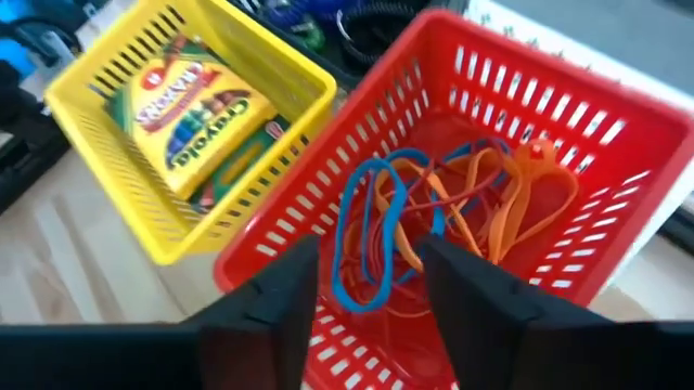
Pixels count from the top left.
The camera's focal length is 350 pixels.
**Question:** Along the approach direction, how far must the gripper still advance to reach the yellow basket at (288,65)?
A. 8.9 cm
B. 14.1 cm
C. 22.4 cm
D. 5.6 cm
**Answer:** A

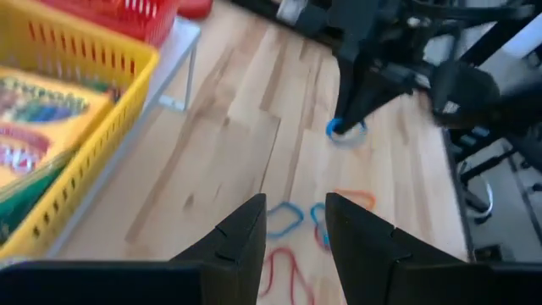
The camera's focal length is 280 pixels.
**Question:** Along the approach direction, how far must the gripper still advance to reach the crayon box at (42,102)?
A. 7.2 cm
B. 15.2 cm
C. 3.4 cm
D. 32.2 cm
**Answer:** A

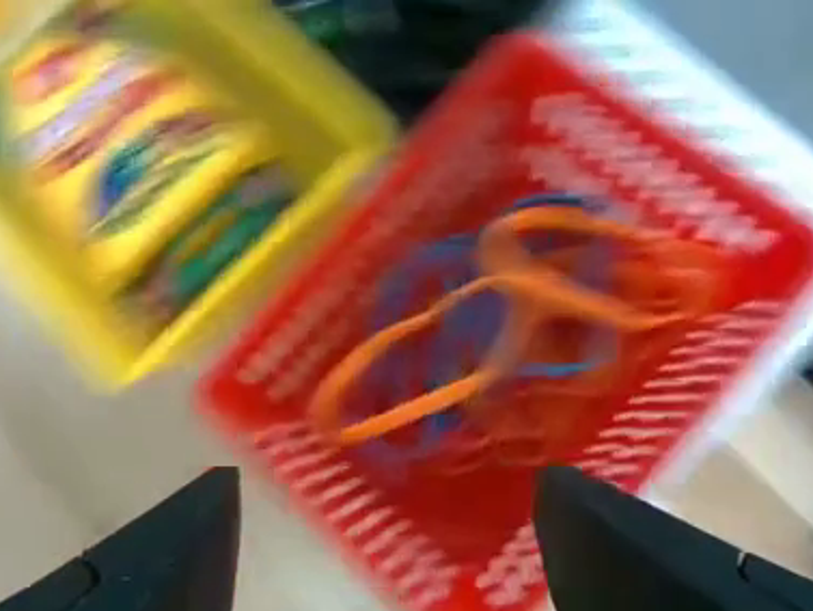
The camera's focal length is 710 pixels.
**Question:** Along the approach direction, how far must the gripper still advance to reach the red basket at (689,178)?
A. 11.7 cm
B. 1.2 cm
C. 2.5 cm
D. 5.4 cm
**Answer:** A

